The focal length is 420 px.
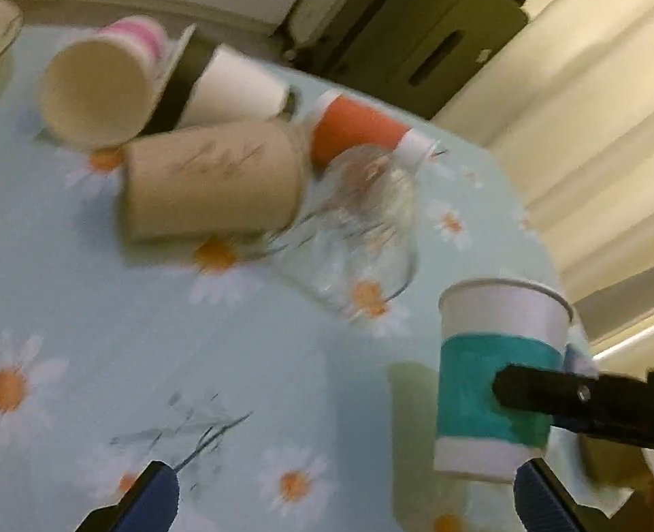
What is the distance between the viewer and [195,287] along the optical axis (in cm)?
21.6

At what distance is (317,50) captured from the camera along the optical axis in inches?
48.37

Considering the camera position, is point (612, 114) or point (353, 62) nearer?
point (612, 114)

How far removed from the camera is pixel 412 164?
281 millimetres

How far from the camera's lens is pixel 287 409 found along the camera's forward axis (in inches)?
7.96

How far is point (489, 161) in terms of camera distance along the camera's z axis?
0.56m

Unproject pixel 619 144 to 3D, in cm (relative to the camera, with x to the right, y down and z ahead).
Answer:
(67.7, -32.9, 79.9)

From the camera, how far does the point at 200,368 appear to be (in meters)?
0.19

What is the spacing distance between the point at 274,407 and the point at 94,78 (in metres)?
0.21

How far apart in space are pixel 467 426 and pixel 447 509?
0.09 meters

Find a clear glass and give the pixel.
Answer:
(363, 227)

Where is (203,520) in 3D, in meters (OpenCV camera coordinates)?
(-0.055, 0.105, 0.150)

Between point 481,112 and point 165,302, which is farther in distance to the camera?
point 481,112

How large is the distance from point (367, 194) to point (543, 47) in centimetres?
110.5

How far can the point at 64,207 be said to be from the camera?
20.0 centimetres

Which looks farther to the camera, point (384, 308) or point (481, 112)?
point (481, 112)

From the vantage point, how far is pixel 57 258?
7.20 inches

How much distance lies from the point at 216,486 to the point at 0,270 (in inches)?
5.91
